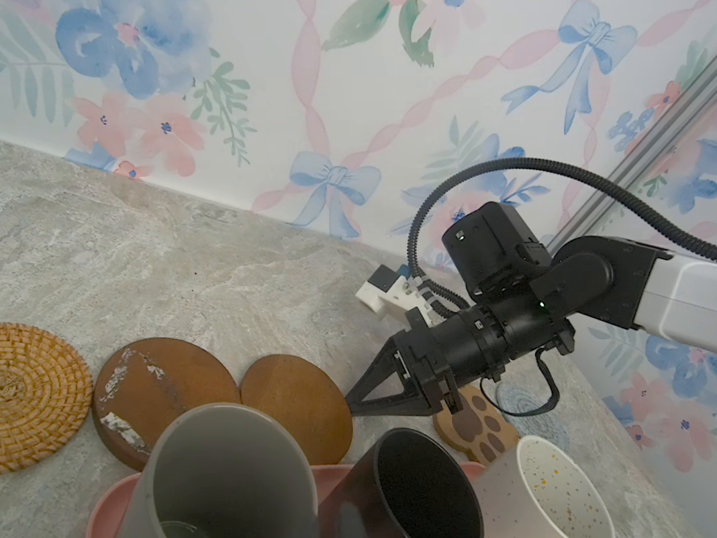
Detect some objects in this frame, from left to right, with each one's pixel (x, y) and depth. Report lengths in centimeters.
1. round wooden coaster: [147, 384], 33.9 cm
2. round wooden coaster: [292, 390], 40.7 cm

